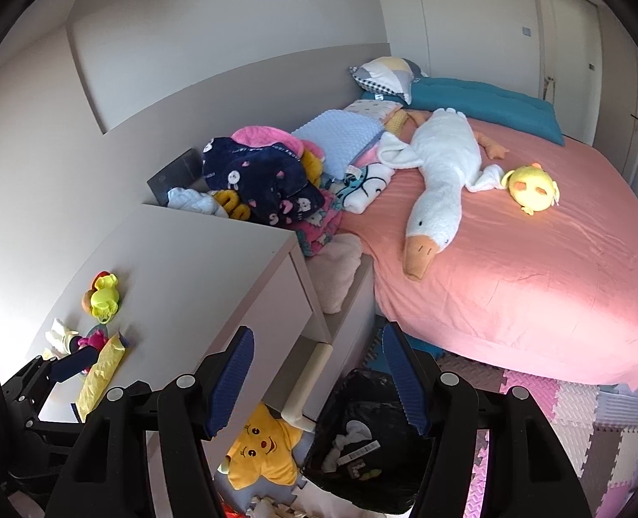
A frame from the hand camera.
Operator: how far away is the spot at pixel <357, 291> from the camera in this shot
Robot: 0.650 m
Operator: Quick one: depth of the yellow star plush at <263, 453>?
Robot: 0.658 m
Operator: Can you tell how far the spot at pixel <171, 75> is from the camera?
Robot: 0.485 m
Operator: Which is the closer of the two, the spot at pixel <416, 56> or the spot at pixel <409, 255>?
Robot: The spot at pixel <409, 255>
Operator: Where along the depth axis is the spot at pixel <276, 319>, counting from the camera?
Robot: 0.343 m
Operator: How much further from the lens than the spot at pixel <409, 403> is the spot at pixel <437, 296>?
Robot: 0.586 m
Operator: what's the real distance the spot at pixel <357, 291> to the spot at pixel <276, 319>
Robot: 0.345 m
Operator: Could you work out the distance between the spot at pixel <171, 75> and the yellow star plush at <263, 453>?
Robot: 1.177 m
